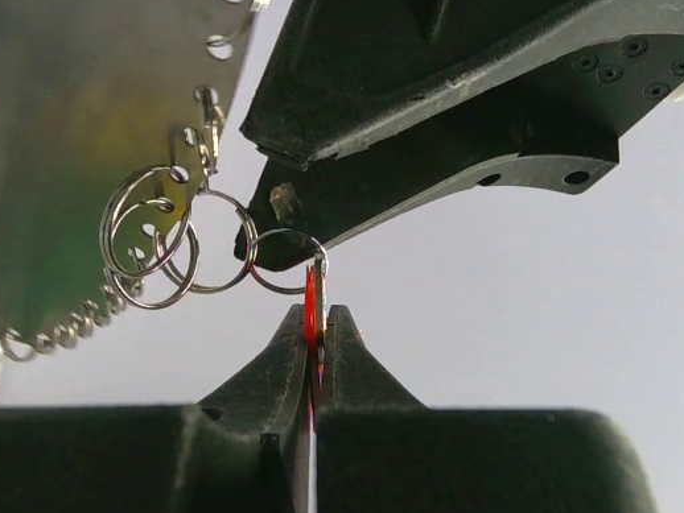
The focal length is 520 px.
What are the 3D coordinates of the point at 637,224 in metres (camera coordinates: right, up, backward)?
(0.391, 0.042, -0.680)

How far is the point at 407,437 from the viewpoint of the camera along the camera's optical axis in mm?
33

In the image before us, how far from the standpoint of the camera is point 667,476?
0.67 m

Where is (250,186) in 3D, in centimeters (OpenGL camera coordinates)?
(-12.9, 9.8, -72.6)

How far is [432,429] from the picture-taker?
33 millimetres

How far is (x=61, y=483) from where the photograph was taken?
3.1 centimetres

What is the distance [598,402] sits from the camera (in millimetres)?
673

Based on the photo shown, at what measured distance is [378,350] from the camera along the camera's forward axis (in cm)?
67.9

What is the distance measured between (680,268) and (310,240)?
0.71 metres

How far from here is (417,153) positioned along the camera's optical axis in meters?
0.14

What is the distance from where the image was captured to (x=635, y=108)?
6.08 inches

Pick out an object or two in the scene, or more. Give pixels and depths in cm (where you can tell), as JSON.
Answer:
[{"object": "small silver ring", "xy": [283, 261]}, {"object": "beaded chain", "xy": [9, 339]}, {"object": "red key", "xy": [310, 325], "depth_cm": 11.9}]

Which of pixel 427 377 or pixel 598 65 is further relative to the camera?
pixel 427 377

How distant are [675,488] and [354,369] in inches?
30.27

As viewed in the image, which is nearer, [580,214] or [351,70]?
[351,70]

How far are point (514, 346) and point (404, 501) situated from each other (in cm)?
69.0

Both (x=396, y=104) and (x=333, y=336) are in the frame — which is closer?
(x=396, y=104)

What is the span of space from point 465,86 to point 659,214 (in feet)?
2.34
